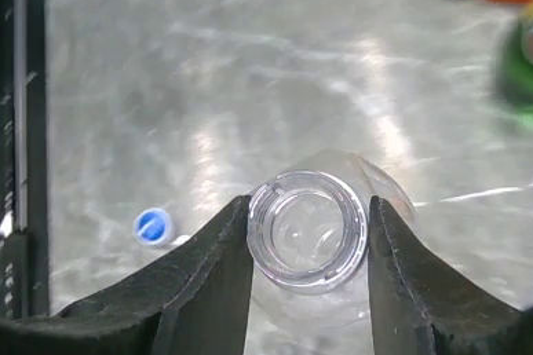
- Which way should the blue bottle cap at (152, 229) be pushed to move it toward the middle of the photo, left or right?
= right
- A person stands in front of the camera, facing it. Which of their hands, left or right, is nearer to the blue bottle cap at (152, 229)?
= right
